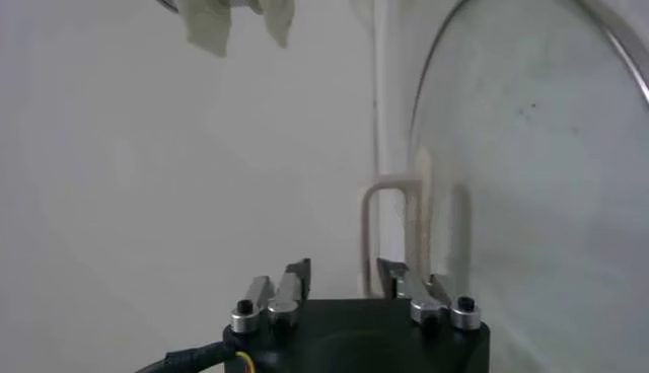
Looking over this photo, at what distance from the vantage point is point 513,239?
16.6 cm

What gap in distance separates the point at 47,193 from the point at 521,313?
781mm

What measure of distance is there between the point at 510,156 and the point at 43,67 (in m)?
0.769

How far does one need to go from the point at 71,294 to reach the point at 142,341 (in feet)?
0.545

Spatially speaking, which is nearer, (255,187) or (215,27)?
(215,27)

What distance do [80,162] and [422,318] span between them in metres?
0.694

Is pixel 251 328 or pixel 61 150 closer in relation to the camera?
pixel 251 328

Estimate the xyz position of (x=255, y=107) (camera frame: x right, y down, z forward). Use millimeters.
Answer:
(-130, -146, 595)

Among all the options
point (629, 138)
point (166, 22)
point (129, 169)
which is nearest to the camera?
point (629, 138)

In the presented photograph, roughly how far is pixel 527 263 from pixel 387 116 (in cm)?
34.8

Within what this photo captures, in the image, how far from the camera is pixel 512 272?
0.167 m

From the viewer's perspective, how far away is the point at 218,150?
0.607m

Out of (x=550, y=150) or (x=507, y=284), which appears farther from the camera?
(x=507, y=284)

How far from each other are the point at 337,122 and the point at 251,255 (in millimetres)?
297

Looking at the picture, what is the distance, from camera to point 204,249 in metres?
0.635

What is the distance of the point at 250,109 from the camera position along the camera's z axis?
1.954 feet

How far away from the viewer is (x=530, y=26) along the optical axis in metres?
0.145

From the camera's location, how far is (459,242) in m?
0.233

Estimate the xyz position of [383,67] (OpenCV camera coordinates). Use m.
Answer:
(0.083, -0.181, 0.494)

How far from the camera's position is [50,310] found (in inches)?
25.83

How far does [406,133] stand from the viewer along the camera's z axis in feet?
1.221

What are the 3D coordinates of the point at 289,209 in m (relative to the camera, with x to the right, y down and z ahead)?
(-0.071, 0.036, 0.620)

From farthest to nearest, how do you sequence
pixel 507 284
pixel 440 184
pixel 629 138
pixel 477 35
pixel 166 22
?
1. pixel 166 22
2. pixel 440 184
3. pixel 477 35
4. pixel 507 284
5. pixel 629 138
